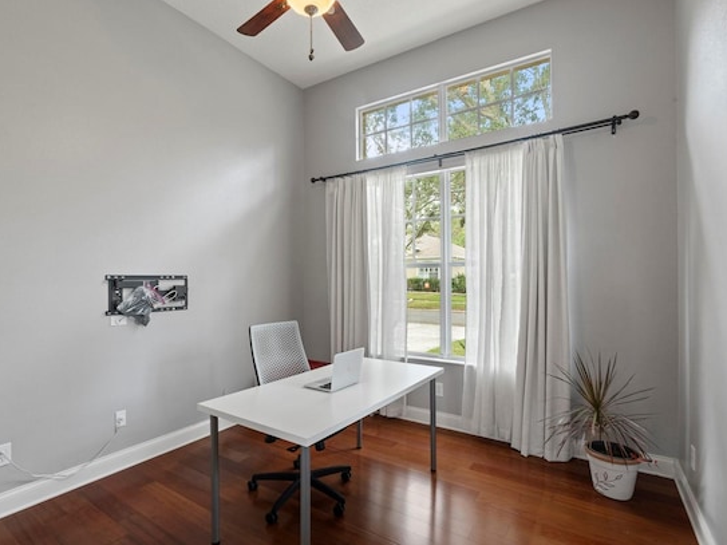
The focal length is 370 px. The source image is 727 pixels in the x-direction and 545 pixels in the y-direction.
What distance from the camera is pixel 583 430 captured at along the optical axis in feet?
8.25

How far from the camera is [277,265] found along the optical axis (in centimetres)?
390

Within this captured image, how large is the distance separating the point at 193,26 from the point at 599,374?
13.7 ft

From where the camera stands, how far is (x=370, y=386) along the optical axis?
212 centimetres

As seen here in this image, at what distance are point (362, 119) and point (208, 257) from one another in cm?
206

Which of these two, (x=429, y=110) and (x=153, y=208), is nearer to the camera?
(x=153, y=208)

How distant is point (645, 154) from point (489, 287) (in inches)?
53.6

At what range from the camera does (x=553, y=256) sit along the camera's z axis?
2.58 m

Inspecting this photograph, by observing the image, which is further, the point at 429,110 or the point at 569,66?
the point at 429,110

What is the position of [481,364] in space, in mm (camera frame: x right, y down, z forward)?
(951, 742, 2966)

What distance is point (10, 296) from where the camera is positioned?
2.21m

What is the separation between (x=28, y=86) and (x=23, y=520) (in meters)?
2.46

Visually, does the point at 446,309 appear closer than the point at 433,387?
No

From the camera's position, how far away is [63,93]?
7.93 feet

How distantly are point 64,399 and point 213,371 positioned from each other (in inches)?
40.9

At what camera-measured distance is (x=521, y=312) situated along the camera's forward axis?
8.87ft

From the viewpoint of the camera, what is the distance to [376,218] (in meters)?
3.55

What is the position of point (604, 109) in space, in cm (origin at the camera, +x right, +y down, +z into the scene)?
(169, -114, 252)

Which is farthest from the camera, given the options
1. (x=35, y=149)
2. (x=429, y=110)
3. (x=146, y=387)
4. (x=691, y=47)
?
(x=429, y=110)

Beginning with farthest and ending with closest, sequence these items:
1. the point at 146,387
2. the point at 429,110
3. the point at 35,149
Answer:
the point at 429,110, the point at 146,387, the point at 35,149

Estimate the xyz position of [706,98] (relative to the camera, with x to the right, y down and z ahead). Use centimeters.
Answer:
(167, -84, 173)

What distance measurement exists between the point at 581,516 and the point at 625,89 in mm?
2681

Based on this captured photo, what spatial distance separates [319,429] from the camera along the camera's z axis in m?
1.55
